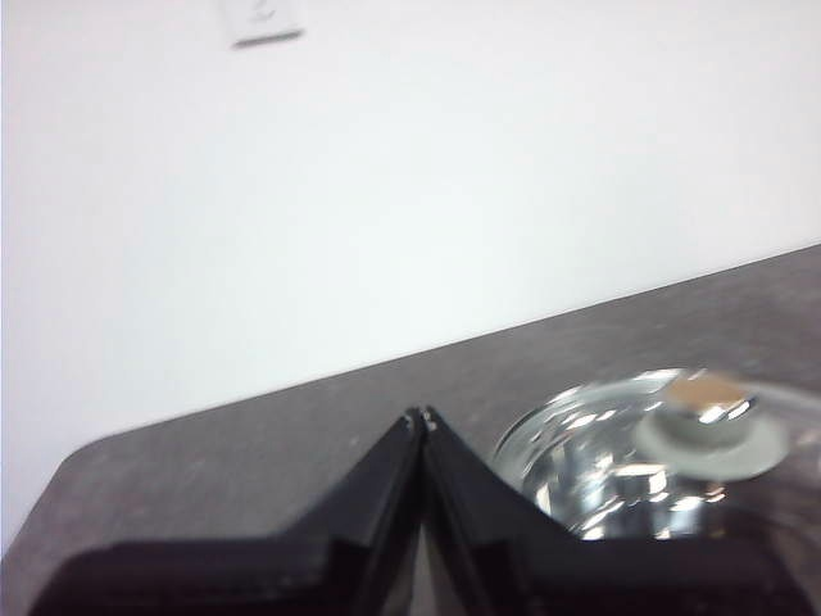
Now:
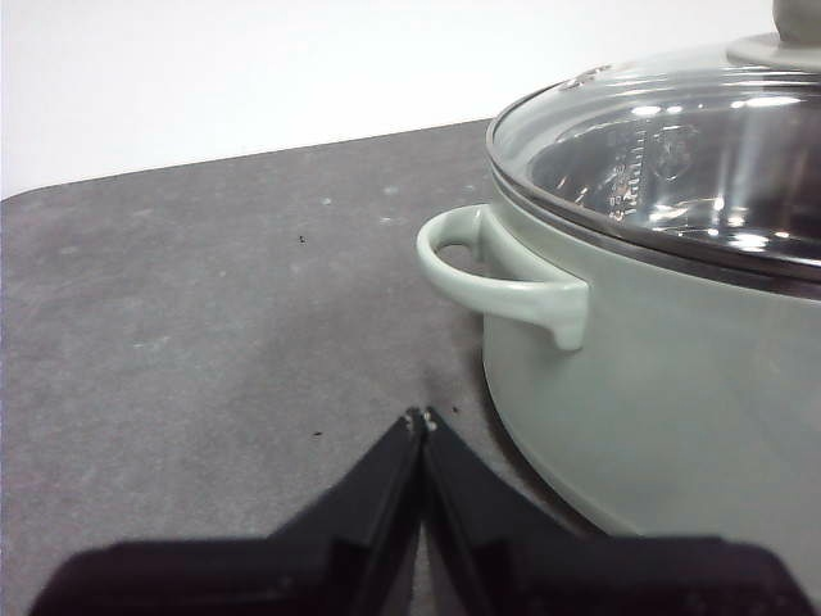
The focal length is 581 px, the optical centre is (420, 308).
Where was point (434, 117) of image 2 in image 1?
[438, 341]
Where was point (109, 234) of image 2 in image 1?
[172, 491]
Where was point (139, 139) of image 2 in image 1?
[190, 388]
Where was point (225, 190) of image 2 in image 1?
[266, 433]
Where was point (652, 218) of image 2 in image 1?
[618, 502]
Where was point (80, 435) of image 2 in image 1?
out of view
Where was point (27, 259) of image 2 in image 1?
[104, 524]
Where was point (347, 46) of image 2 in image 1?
[362, 298]
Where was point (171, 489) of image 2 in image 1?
out of view
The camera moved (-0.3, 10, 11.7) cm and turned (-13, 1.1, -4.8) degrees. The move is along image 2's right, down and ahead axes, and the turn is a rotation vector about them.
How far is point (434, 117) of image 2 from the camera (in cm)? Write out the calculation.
Match in image 1: (438, 341)
Lens distortion: small
Without the rotation = (438, 341) rotated by (13, -1.1, 4.8) degrees = (430, 209)
Disparity in y = 209 - 117 = 92 px
Pixels from centre = 209 - 308 = -99 px
Depth = (focal length · move down - pixels from centre · move ahead) / disparity = (581 · 10 - (-99) · 11.7) / 92 = (5810 - (-1158.3)) / 92 = 6968.3 / 92 = 75.7 cm
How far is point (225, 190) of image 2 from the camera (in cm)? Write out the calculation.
Match in image 1: (266, 433)
Lens distortion: small
Without the rotation = (266, 433) rotated by (13, -1.1, 4.8) degrees = (253, 286)
Disparity in y = 286 - 190 = 96 px
Pixels from centre = 286 - 308 = -22 px
Depth = (focal length · move down - pixels from centre · move ahead) / disparity = (581 · 10 - (-22) · 11.7) / 96 = (5810 - (-257.4)) / 96 = 6067.4 / 96 = 63.2 cm
